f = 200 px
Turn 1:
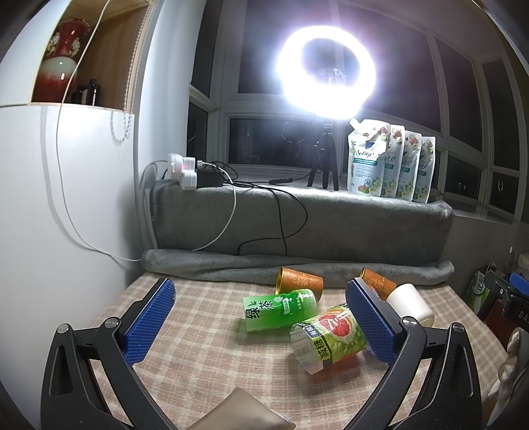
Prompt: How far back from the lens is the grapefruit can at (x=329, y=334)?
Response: 8.2 in.

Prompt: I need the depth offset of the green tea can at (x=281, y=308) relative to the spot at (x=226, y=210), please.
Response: -5.9 in.

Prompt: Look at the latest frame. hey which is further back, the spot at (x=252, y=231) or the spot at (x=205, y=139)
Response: The spot at (x=205, y=139).

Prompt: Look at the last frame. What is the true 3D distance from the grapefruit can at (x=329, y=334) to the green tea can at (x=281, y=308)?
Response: 3.6 in.

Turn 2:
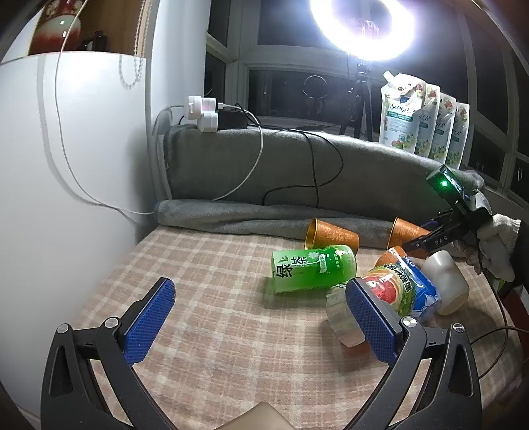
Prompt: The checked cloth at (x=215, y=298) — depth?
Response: 10.2 in.

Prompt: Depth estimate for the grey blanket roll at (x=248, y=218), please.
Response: 15.4 in.

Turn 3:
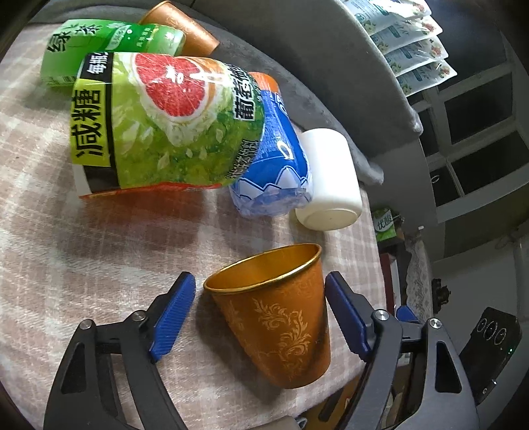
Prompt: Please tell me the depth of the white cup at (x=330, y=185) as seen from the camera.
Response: 6.7 in.

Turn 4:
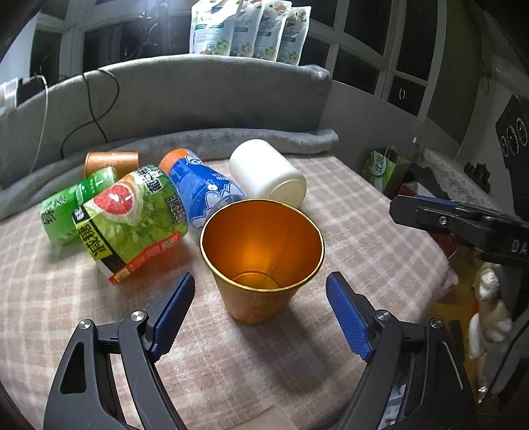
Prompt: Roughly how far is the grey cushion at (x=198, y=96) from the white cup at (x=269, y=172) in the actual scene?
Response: 8.8 in.

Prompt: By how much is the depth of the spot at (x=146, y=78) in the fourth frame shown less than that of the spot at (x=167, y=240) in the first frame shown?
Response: 9.2 in.

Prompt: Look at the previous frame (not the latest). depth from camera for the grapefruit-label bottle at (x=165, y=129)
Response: 2.6 in.

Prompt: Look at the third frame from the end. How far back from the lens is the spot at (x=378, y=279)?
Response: 7.6 in.

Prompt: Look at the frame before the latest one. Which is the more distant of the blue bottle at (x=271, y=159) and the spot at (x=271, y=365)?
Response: The blue bottle at (x=271, y=159).

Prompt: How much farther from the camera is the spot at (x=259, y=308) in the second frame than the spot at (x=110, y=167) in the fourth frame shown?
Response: 2.4 in.

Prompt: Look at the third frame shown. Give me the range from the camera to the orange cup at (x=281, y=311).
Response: 3.4 in.

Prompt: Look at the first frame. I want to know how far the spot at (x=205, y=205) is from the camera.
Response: 17.1 in.

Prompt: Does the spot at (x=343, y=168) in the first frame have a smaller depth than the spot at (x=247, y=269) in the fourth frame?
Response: No.

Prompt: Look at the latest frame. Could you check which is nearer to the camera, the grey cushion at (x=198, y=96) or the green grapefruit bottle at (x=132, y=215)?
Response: The green grapefruit bottle.

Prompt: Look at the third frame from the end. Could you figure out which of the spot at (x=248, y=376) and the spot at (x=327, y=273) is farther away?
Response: The spot at (x=327, y=273).

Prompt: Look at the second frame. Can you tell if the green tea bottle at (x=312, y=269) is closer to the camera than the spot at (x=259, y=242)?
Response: Yes.

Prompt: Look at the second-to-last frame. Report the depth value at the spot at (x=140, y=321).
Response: 2.6 in.

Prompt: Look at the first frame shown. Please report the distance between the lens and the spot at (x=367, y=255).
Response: 17.0 in.

